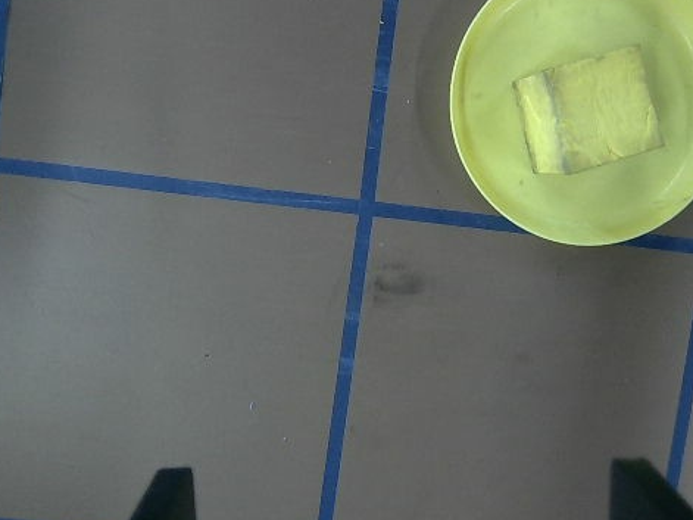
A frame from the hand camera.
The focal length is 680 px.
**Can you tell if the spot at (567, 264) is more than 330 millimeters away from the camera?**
yes

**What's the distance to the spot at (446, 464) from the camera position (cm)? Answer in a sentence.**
The spot at (446, 464) sits 47.2 centimeters from the camera.

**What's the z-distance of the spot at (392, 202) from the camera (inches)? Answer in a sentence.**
From the viewpoint of this photo, the spot at (392, 202) is 17.5 inches away.

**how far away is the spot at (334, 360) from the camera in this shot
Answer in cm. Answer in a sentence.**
Looking through the camera, the spot at (334, 360) is about 45.8 centimeters away.

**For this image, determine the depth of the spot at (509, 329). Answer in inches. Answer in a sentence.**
From where the picture was taken, the spot at (509, 329) is about 18.2 inches away.

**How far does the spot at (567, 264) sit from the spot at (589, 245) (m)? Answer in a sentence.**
The Euclidean distance from the spot at (589, 245) to the spot at (567, 264) measures 0.020 meters.

